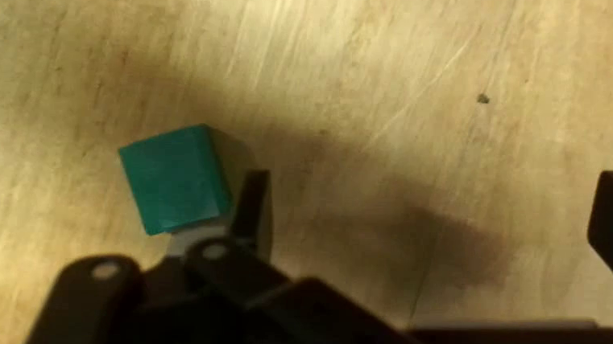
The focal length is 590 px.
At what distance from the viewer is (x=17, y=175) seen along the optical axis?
0.269m

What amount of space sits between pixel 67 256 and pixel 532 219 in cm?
22.1

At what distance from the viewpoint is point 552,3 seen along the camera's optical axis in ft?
0.937

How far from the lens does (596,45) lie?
0.288 meters

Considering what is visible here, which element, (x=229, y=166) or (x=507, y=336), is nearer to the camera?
(x=507, y=336)

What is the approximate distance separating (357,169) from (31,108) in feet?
0.491

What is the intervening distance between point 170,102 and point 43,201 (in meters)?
0.072

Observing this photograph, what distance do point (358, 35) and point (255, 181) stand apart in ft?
0.497

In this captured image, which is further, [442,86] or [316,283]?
[442,86]

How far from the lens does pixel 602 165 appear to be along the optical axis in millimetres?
291

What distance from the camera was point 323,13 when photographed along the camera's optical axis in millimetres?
277

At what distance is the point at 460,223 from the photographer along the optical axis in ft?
0.940

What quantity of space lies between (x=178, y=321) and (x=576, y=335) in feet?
0.231

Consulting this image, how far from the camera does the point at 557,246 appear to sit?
0.956ft

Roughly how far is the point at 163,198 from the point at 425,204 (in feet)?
0.402

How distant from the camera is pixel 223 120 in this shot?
0.903ft

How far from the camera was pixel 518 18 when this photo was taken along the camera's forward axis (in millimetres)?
285

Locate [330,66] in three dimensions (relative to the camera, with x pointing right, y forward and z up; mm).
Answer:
(12, 278, 50)

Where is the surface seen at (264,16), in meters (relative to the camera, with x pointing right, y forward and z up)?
(-0.019, 0.275, 0.073)

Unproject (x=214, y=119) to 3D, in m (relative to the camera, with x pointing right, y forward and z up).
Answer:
(-0.042, 0.275, 0.025)

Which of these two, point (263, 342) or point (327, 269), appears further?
point (327, 269)
